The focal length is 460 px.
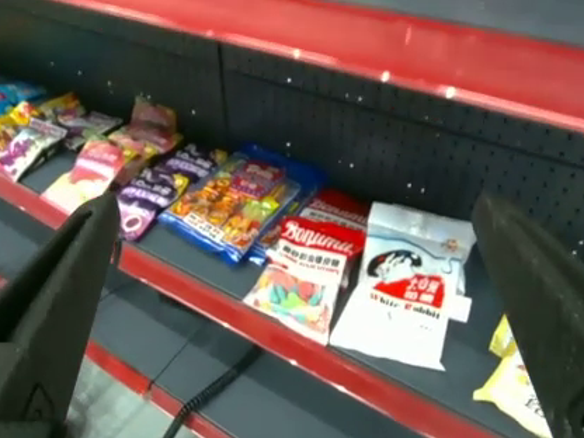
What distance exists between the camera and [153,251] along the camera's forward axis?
0.70 m

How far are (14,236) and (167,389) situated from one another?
0.68 metres

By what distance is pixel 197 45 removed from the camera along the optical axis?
30.60 inches

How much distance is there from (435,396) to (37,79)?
1095 mm

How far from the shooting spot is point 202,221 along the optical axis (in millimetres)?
705

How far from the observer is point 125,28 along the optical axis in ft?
2.75

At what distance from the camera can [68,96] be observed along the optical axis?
1.02m

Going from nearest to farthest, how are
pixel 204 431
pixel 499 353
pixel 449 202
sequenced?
pixel 499 353 < pixel 449 202 < pixel 204 431

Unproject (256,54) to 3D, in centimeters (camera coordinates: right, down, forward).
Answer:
(-5.6, -25.9, 73.2)

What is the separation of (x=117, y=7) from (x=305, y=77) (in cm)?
37.2

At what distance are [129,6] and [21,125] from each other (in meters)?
0.70

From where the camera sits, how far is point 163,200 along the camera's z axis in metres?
0.76

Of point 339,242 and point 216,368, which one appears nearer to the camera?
point 339,242

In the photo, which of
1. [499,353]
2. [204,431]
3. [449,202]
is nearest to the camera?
[499,353]

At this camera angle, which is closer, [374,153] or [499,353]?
[499,353]

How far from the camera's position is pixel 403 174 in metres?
0.73

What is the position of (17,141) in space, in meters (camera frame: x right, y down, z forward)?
(-0.527, -0.150, 0.861)

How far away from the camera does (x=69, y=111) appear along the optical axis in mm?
995

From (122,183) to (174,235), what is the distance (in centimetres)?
17.3

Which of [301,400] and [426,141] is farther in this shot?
[301,400]

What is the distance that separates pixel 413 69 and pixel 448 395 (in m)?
0.41

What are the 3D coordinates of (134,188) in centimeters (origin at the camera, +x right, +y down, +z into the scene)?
(-27.0, -5.1, 78.2)

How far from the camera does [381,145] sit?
2.368 feet
